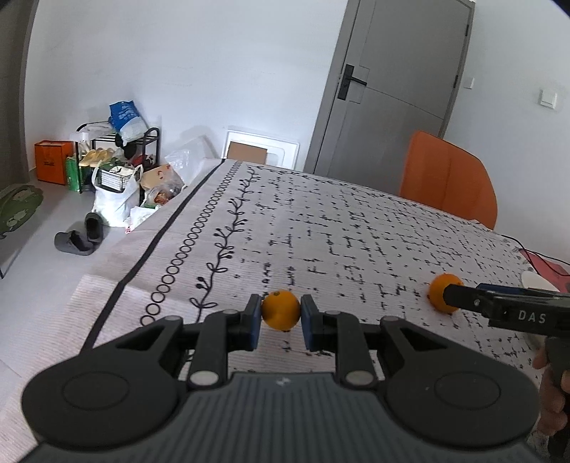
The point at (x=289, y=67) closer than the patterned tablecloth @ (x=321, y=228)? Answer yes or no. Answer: No.
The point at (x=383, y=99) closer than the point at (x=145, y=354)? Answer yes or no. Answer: No.
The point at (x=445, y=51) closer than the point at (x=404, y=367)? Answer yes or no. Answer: No.
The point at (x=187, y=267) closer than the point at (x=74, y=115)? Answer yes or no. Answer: Yes.
